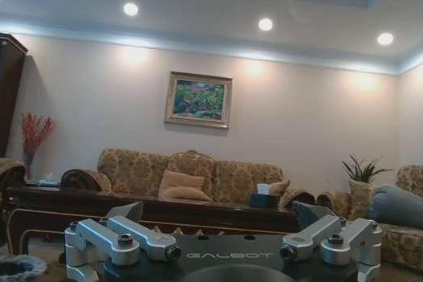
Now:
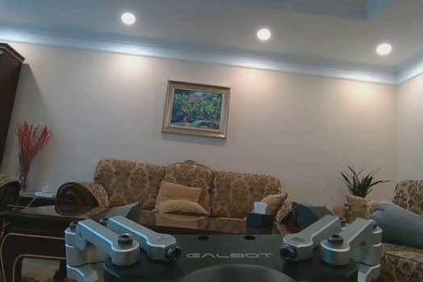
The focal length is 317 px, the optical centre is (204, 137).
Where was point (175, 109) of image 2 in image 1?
[177, 100]
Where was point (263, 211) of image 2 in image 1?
[266, 192]
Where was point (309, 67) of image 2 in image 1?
[311, 58]
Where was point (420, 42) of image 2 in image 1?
[422, 31]
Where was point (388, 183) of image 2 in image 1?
[390, 171]
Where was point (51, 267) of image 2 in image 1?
[56, 251]
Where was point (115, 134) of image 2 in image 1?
[118, 125]
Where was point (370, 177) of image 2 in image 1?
[372, 167]
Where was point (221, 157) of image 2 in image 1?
[223, 147]
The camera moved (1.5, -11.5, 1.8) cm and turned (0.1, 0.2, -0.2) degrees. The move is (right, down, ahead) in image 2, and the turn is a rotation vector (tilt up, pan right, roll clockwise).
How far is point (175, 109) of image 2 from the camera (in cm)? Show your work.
Match in image 1: (177, 100)
Lens distortion: small
Corrected for the turn = (177, 100) rotated by (-0.1, -0.2, 0.2) degrees = (176, 100)
Disparity in y = 100 - 109 = -9 px, too small to triangulate
Depth by eye ~ 391.6 cm
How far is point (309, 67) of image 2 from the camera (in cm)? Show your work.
Match in image 1: (311, 58)
Lens distortion: small
Corrected for the turn = (311, 58) rotated by (-0.1, -0.2, 0.2) degrees = (310, 59)
Disparity in y = 59 - 67 = -8 px, too small to triangulate
Depth by eye ~ 412.5 cm
